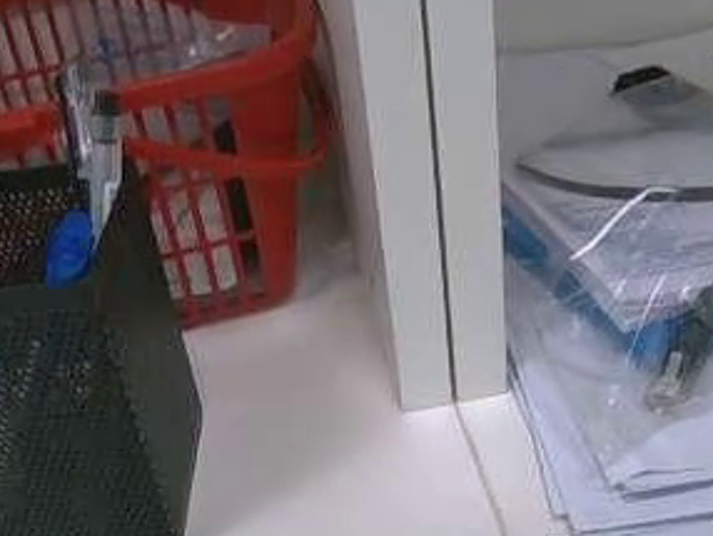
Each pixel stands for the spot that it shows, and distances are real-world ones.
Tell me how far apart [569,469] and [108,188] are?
16.8cm

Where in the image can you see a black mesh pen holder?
[33,385]

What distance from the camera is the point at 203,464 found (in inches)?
13.41

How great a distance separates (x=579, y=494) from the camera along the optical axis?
0.30m

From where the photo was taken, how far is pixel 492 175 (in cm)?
30.6

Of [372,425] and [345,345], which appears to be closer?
[372,425]

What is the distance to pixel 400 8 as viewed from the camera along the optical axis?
10.73 inches

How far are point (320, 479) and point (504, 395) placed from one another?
75 millimetres

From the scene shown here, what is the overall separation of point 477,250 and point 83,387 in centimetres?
13.2

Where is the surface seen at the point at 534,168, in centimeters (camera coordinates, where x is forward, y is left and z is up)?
(38.1, -6.7, 3.7)

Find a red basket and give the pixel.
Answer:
(16,105)

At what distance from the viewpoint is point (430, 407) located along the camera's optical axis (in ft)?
1.16

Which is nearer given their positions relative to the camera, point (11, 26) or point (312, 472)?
point (312, 472)

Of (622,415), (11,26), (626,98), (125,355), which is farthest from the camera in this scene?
(11,26)

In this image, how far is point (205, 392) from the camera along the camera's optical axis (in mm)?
374

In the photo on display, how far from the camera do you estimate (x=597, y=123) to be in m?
0.42

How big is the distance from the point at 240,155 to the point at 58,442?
123 millimetres

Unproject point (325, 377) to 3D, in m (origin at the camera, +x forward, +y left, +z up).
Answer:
(0.373, 0.012, -0.042)

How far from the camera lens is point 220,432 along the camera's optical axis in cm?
35.5
